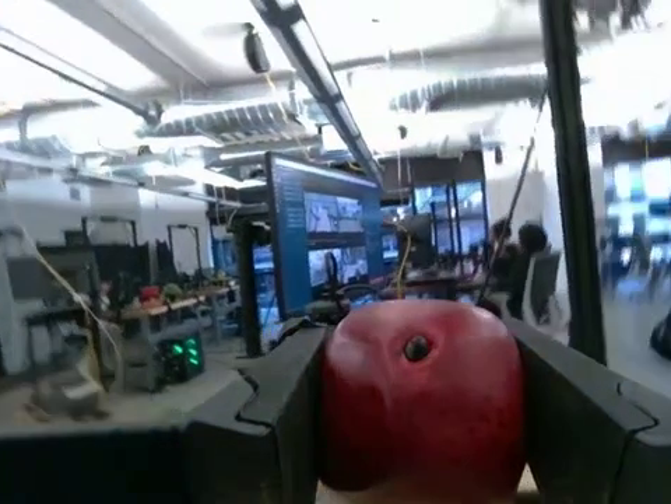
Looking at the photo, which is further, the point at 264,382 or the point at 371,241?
the point at 371,241

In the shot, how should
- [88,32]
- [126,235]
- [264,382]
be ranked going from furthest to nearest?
[126,235] → [88,32] → [264,382]

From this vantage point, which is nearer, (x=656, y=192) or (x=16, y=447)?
(x=16, y=447)

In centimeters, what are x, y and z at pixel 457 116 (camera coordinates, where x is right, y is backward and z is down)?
(133.1, -480.7, -145.9)

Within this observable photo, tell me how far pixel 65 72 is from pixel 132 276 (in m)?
2.035

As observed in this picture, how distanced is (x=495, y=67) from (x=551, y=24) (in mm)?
3966

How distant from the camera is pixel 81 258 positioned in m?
4.718

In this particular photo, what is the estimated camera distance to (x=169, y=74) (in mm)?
4253

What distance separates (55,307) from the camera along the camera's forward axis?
4.593m

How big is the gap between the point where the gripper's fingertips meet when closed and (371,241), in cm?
155.5

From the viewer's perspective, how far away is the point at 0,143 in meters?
4.819

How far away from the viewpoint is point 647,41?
3.547 m

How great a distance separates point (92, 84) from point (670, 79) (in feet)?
17.331

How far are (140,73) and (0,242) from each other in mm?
2306

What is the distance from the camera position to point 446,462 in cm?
7.4

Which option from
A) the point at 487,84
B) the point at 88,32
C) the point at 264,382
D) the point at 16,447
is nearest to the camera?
the point at 16,447

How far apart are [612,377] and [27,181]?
6.020m

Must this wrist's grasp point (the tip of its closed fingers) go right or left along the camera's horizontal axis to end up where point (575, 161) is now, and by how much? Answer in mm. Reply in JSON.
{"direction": "right", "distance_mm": 316}

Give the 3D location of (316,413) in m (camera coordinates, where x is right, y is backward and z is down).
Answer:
(-0.003, -0.083, 0.029)

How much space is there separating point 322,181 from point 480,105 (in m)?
3.867

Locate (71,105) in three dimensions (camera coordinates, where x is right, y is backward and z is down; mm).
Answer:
(-2543, -4619, -1418)

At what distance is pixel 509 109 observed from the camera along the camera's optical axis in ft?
15.431

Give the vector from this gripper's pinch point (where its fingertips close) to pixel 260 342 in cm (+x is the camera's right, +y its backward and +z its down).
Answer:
(-22.9, -120.4, 23.7)

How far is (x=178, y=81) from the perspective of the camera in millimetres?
4351

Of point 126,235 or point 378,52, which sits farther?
point 126,235

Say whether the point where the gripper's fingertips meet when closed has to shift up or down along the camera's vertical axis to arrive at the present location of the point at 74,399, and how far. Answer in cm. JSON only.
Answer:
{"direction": "down", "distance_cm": 132.0}

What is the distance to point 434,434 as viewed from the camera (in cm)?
7.4
